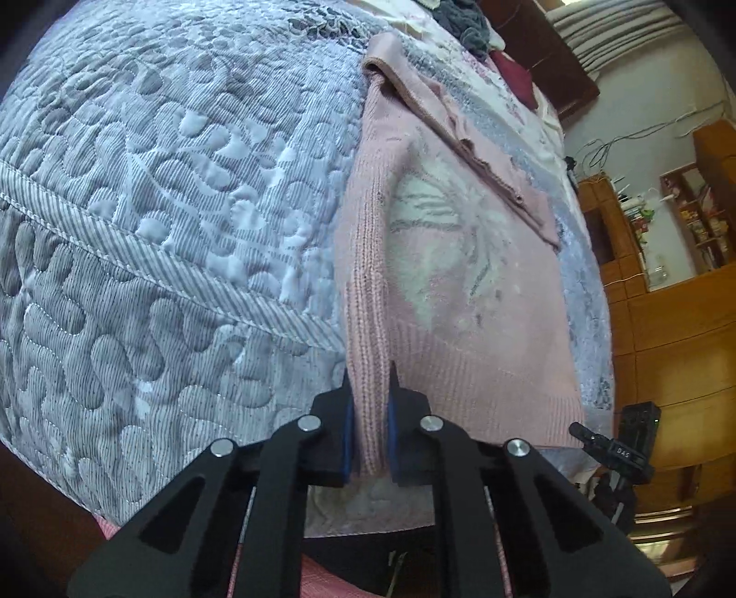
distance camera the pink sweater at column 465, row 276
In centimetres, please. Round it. 24 centimeters.
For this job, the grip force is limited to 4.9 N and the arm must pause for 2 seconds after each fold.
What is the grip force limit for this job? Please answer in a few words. 4.9 N
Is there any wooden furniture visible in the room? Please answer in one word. Yes
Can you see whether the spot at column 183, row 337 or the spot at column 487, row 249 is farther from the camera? The spot at column 487, row 249, by depth.
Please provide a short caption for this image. Grippers handling a pink sweater on a bed
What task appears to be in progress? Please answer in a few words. Folding a garment on a bed
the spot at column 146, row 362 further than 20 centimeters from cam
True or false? False.
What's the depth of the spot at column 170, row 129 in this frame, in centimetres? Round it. Looks like 10 centimeters.
